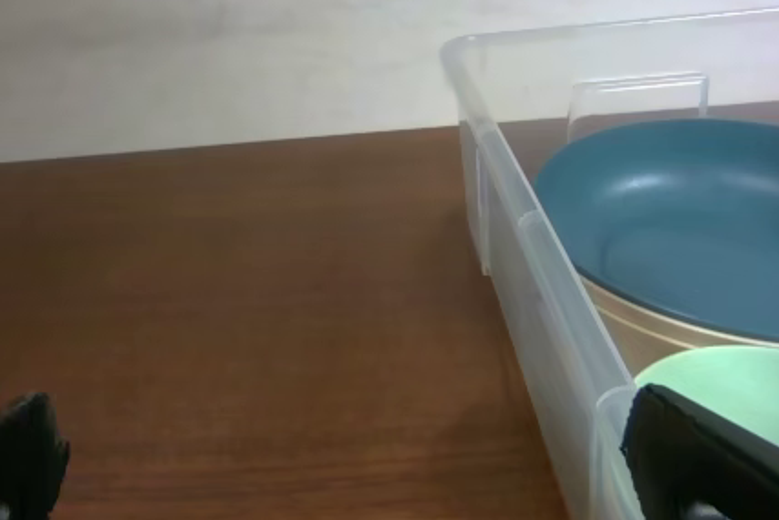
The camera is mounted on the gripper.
To get my fingers lined up with the yellow bowl at (650, 336), which way and how far do I move sideways, in centimetres? Answer in a sentence. The left/right gap between the gripper fingers and the yellow bowl at (650, 336) measures 13.2 cm to the right.
What is the remaining forward travel for the fingers to reach the yellow bowl at (650, 336), in centimetres? Answer in a sentence. The approach depth from the fingertips to the yellow bowl at (650, 336) is about 13.8 cm.
In this wrist-cam shot, is the blue bowl at (747, 225) on the left or the right side of the fingers? Answer in a sentence. The side of the gripper that the blue bowl at (747, 225) is on is the right.
How far does the arm still need to advance before the fingertips are even with the blue bowl at (747, 225), in centimetres? Answer in a sentence. The remaining forward travel before the fingers are even with the blue bowl at (747, 225) is 25.1 cm.
